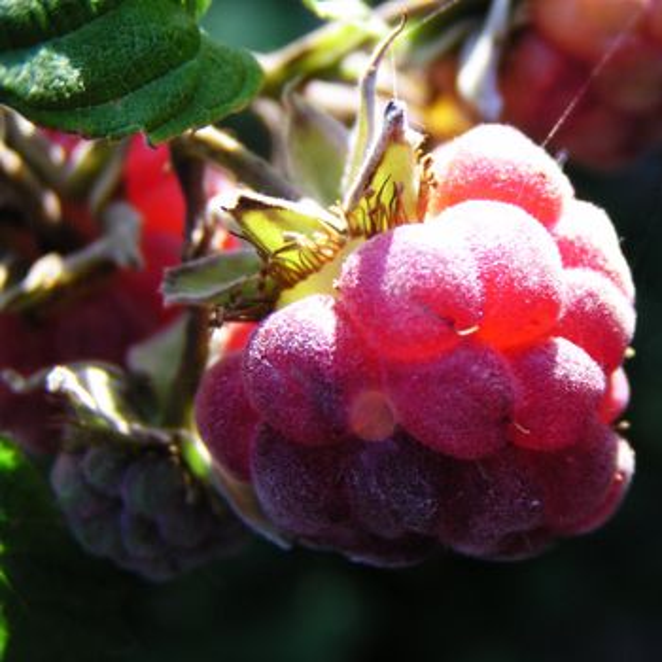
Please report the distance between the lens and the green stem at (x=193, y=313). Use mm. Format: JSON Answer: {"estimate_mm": 84}
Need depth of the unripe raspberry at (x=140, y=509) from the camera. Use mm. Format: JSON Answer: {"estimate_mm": 87}
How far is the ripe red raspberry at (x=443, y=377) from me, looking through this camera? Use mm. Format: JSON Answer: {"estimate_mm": 73}
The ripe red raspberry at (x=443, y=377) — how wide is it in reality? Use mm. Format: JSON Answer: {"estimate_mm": 18}
